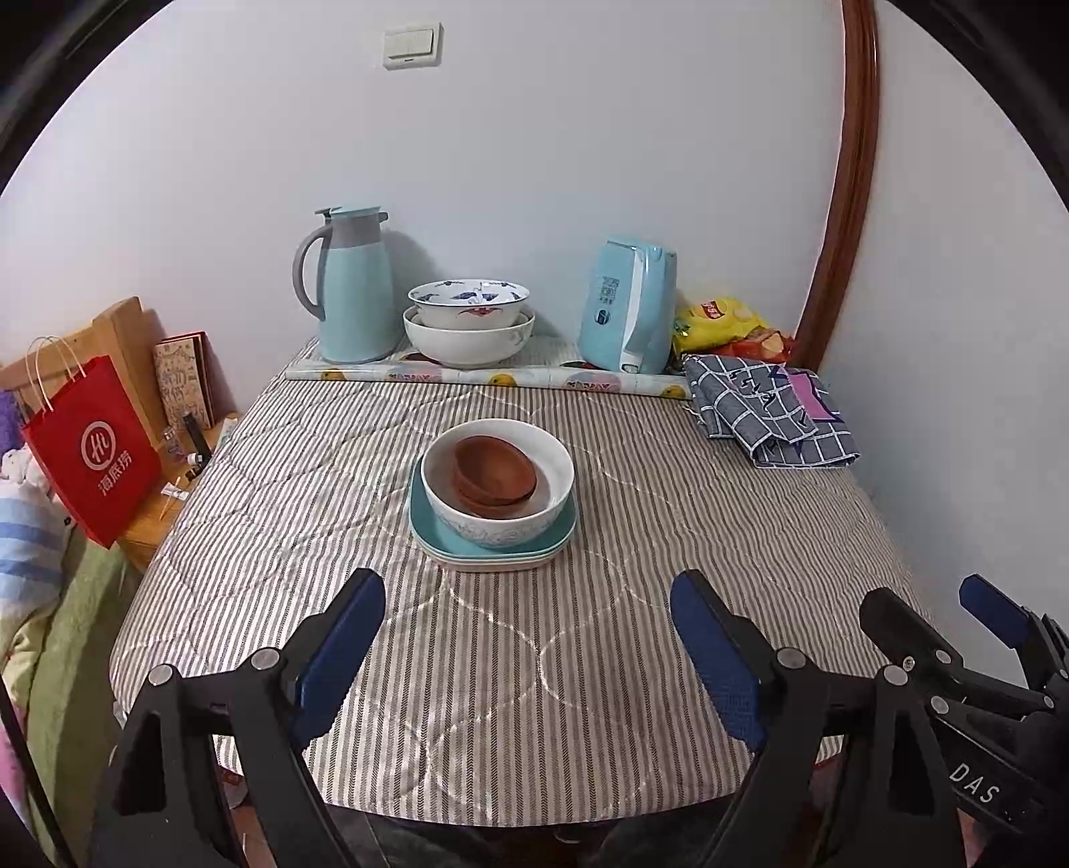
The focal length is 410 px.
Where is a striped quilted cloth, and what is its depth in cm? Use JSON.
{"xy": [535, 702], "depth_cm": 25.4}
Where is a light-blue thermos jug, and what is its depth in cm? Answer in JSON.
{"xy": [355, 288], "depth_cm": 51.1}
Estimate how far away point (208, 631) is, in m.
0.248
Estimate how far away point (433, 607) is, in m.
0.304
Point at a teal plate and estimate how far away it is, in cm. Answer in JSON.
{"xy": [428, 535], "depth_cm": 31.4}
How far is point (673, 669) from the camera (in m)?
0.275
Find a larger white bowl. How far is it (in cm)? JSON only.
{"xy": [468, 341], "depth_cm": 51.1}
